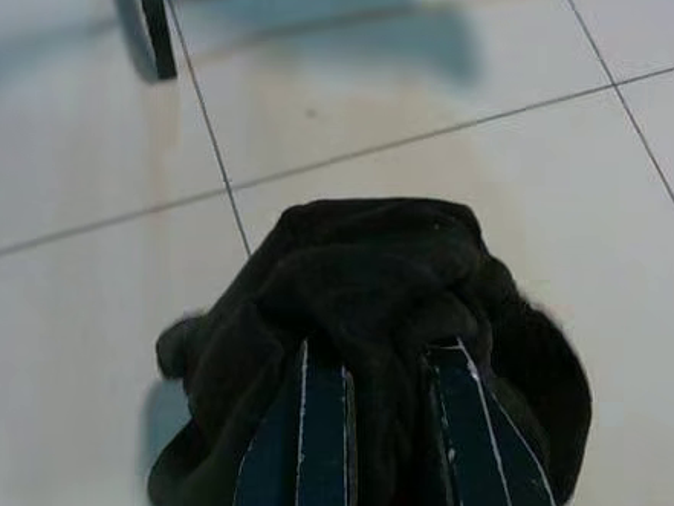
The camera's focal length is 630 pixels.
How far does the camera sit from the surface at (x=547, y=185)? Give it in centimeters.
about 87.0 cm

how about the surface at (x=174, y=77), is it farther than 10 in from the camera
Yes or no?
yes

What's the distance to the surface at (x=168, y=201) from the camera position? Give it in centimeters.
about 79.6 cm

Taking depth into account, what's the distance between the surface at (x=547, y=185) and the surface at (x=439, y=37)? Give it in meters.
about 0.270 m

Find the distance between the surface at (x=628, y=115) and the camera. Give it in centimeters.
about 91.6 cm

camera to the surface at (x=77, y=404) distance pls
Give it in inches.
about 28.1 in

